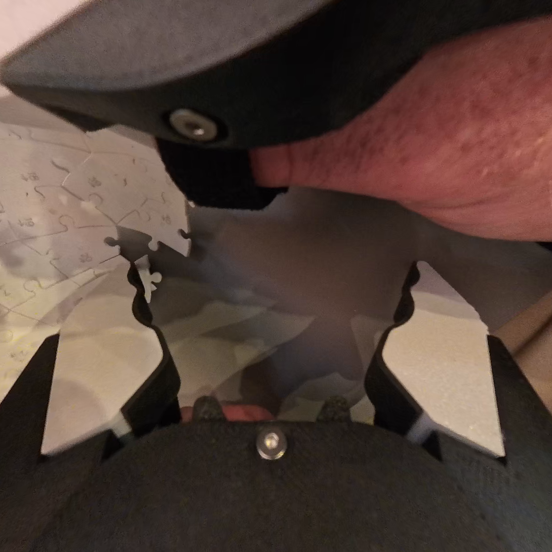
1. Need depth of the spot at pixel column 375, row 288 from the camera. Give it in mm. Tell me briefly.
133 millimeters, roughly.
2. From this vantage point, how far off is the spot at pixel column 144, row 405? Give it in mm. Tell me briefly.
I'd estimate 63 millimeters.
3. how far is it the spot at pixel column 119, row 426 to the spot at pixel column 144, row 405
Give it in mm. Tell me briefly.
roughly 7 millimeters
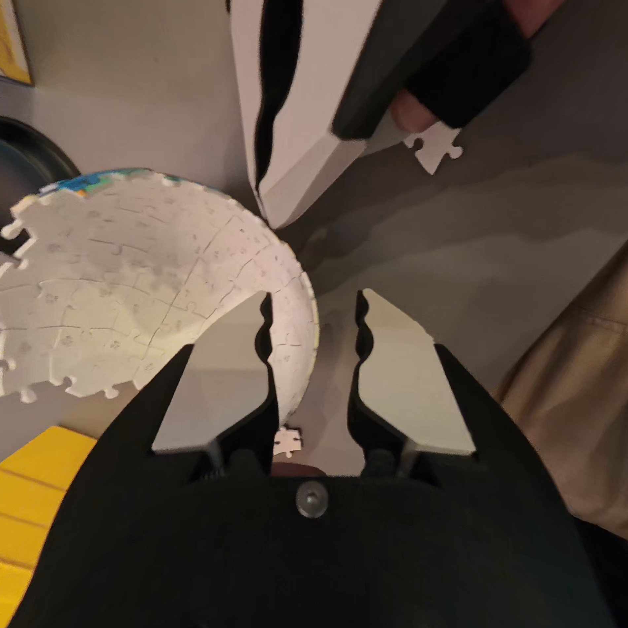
4. Need depth of the spot at pixel column 388, row 305 from the camera. Give it in mm. Tell me briefly.
111 millimeters, roughly.
5. From this vantage point, how far off is the spot at pixel column 380, row 202? Give it in mm. Tell me briefly.
I'd estimate 157 millimeters.
6. how far is it the spot at pixel column 607, row 19 to the spot at pixel column 332, row 133
Give it in mm. Tell me briefly.
roughly 157 millimeters
